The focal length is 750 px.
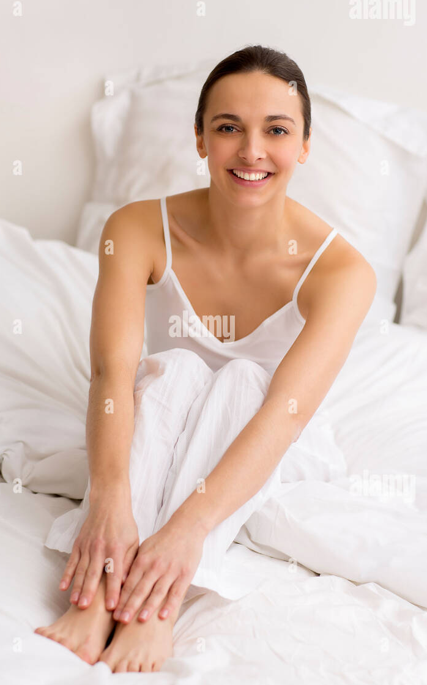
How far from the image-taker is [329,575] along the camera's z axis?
1.06m

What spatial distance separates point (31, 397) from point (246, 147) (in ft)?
2.09

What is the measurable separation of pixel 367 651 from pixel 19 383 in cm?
87

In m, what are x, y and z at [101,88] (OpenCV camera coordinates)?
(-0.33, -0.74, 2.21)

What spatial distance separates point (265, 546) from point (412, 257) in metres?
1.08

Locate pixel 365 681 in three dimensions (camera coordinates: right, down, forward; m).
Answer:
(0.17, 0.37, 0.82)

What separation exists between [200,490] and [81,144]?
5.03ft

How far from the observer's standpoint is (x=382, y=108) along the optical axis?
1.97 metres

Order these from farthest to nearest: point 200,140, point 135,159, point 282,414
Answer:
point 135,159 > point 200,140 > point 282,414

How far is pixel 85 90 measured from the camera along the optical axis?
2.22 metres

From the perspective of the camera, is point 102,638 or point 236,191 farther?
point 236,191

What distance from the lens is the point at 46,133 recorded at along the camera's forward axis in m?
2.24

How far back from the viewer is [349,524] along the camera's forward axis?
42.8 inches

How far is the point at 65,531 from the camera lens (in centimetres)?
101

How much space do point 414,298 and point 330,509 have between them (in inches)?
36.8

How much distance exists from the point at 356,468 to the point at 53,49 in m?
1.54

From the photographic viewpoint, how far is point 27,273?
1.72 m

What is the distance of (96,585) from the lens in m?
0.89

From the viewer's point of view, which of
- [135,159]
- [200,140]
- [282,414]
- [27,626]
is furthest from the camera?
[135,159]

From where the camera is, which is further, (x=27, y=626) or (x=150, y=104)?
(x=150, y=104)

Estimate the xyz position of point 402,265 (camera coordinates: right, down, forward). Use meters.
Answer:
(0.50, -0.20, 1.99)

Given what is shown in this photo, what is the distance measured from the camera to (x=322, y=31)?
2.04 metres

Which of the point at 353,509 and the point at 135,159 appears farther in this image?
the point at 135,159
